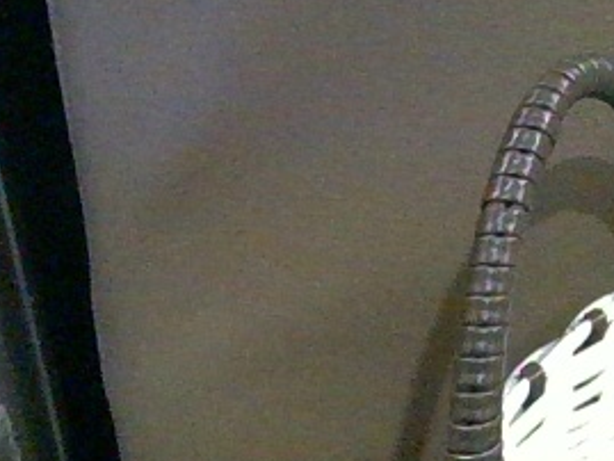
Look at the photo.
Tell me if pixel (x=307, y=3) is nearer to the camera than 10 centimeters.
no
What's the z-distance of pixel (x=49, y=119) from the camera (centimeters)?
33.5 centimeters
How far from the camera would you say the dark wrapped handle @ (x=510, y=247) is (centimeters)?
19.7 centimeters
Camera-to-pixel (x=427, y=409) range (centimeters)?
35.7 centimeters
Between the dark wrapped handle @ (x=510, y=247) and pixel (x=307, y=3), what's the distance (centimeters)?
11.8 centimeters
Say the depth of pixel (x=163, y=74). Answer in centimeters.
29.5 centimeters
Which one is farther, camera-wise: pixel (x=256, y=206) or pixel (x=503, y=368)?
pixel (x=256, y=206)
Distance from pixel (x=427, y=409) to pixel (x=163, y=74) (centimeters)?
16.5 centimeters
